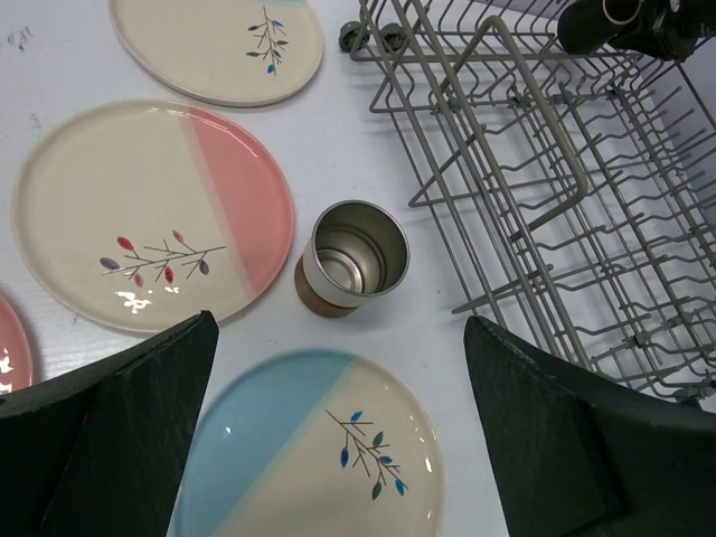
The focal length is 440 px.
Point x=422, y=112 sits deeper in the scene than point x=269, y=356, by 15.1 centimeters.
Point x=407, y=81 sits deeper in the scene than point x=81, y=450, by 44.4 centimeters.
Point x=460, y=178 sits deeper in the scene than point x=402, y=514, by 15.2 centimeters.
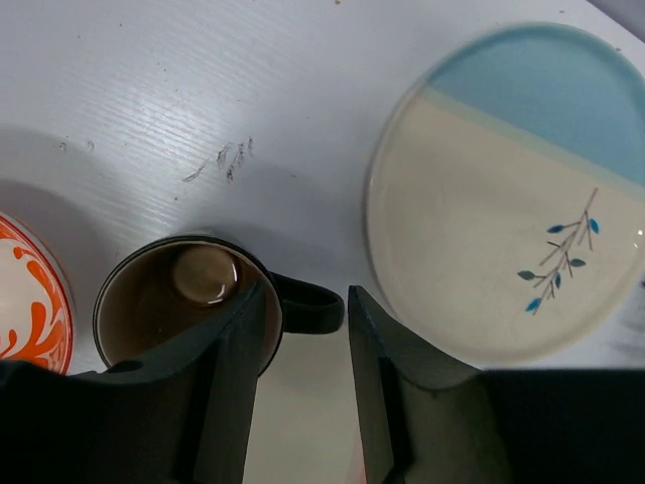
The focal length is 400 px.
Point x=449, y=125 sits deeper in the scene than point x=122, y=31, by 3.7 centimeters.
